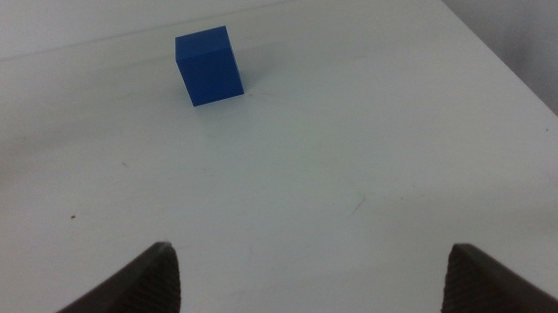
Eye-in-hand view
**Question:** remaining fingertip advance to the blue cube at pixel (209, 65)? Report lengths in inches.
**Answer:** 12.3 inches ahead.

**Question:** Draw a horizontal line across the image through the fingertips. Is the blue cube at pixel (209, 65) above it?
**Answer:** Yes.

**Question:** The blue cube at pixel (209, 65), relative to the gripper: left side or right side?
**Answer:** left

